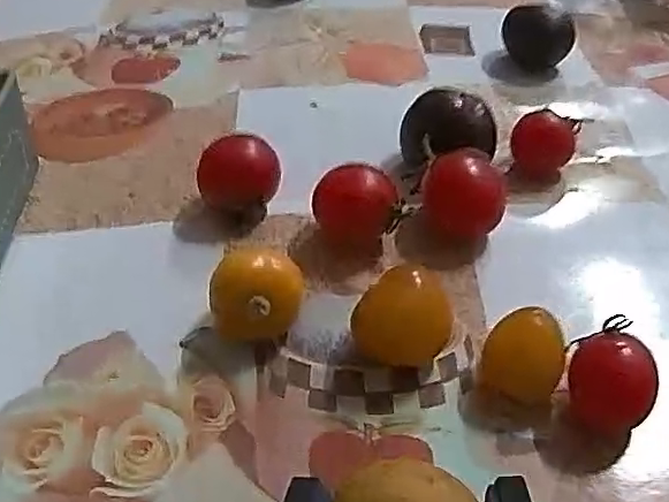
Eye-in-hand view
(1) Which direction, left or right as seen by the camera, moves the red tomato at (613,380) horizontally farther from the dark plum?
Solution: right
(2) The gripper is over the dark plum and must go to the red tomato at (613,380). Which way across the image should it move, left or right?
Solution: right
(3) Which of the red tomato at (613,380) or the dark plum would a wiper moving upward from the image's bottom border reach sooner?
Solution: the red tomato
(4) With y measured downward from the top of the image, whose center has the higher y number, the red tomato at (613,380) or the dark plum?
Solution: the red tomato
